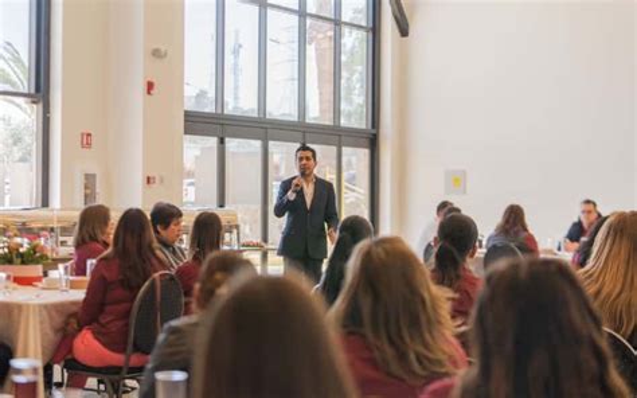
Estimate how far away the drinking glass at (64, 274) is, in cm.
454.7
